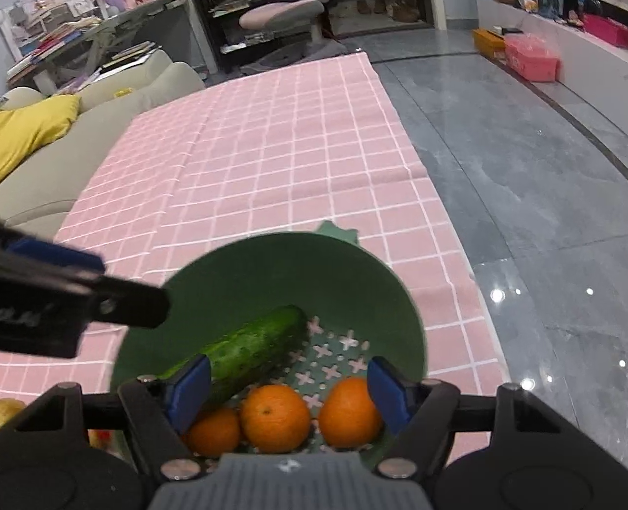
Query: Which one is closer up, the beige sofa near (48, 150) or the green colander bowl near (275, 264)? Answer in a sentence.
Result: In this photo, of the beige sofa near (48, 150) and the green colander bowl near (275, 264), the one closer to the camera is the green colander bowl.
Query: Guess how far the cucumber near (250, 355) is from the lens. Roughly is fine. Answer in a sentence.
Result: The cucumber near (250, 355) sits 240 millimeters from the camera.
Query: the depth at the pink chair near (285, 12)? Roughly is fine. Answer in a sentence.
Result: The pink chair near (285, 12) has a depth from the camera of 1656 millimeters.
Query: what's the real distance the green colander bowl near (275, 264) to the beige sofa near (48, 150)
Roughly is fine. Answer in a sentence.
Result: A string stretched from the green colander bowl near (275, 264) to the beige sofa near (48, 150) would measure 1040 millimeters.
